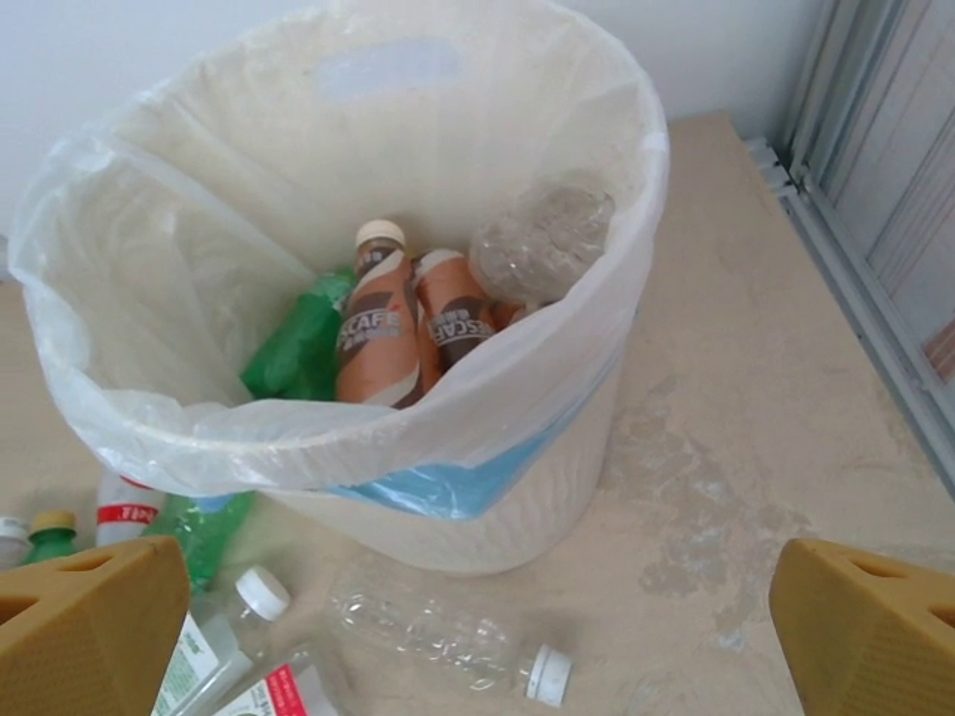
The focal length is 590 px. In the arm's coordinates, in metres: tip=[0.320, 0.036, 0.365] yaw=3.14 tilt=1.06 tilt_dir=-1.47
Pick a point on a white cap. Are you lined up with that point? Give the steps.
White cap: at (549, 676)
Spot straight below the gripper: (577, 698)
Error right in the picture ≈ -0.014 m
Error up in the picture ≈ 0.010 m
Picture right, in the arm's axes = (cos(yaw), sin(yaw)) = (cos(3.14), sin(3.14)) = (-1.000, 0.002)
Picture up, in the arm's axes = (-sin(yaw), cos(yaw)) = (-0.002, -1.000)
Move = error right × picture right + error up × picture up = -0.014 × (-1.000, 0.002) + 0.010 × (-0.002, -1.000) = (0.014, -0.010) m
Goal = tip + move = (0.320, 0.036) + (0.014, -0.010) = (0.334, 0.026) m
Length of the move = √(0.014² + (-0.010)²) = 0.017 m
Lined up (within 0.02 m)? 0.017 < 0.02, so yes
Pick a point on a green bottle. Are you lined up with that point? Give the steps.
Green bottle: at (291, 351)
Spot straight below the gripper: (577, 698)
Error right in the picture ≈ -0.149 m
Error up in the picture ≈ 0.175 m
Picture right, in the arm's axes = (cos(yaw), sin(yaw)) = (cos(3.14), sin(3.14)) = (-1.000, 0.002)
Picture up, in the arm's axes = (-sin(yaw), cos(yaw)) = (-0.002, -1.000)
Move = error right × picture right + error up × picture up = -0.149 × (-1.000, 0.002) + 0.175 × (-0.002, -1.000) = (0.149, -0.175) m
Goal = tip + move = (0.320, 0.036) + (0.149, -0.175) = (0.469, -0.139) m
Length of the move = √(0.149² + (-0.175)²) = 0.230 m
Lined up (within 0.02 m)? 0.230 ≥ 0.02, so no
